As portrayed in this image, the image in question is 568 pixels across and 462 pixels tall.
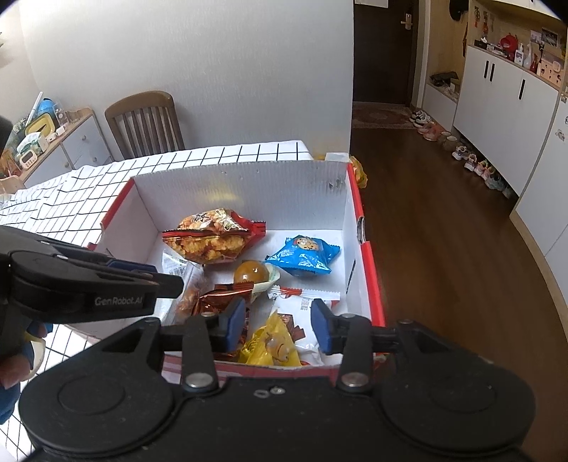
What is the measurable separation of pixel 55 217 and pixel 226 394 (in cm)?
65.5

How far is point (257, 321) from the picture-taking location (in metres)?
0.260

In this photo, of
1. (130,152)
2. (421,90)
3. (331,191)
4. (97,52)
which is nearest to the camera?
(331,191)

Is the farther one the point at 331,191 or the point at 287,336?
the point at 331,191

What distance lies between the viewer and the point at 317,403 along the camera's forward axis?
0.050m

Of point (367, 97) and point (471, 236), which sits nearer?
point (471, 236)

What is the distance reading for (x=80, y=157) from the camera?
945mm

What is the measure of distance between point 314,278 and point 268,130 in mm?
1053

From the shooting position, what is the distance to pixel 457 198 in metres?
1.449

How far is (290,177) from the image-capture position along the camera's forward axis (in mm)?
297

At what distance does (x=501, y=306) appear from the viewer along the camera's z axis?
0.929 meters

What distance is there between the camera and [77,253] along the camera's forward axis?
0.149 meters

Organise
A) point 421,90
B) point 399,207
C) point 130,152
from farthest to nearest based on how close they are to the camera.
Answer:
1. point 421,90
2. point 399,207
3. point 130,152

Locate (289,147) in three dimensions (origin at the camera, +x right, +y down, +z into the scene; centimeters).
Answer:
(2.0, -18.8, 50.3)

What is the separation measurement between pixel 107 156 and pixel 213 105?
0.656m

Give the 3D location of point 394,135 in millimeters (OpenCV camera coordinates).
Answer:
(1006, -926, 2012)

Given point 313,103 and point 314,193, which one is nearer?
point 314,193

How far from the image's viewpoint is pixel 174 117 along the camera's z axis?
97.3cm

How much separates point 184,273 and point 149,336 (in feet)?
0.712

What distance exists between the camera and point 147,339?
73 millimetres

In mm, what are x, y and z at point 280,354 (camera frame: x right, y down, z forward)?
(1, 90, 200)

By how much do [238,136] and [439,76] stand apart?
221.8 centimetres

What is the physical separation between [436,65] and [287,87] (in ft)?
6.871
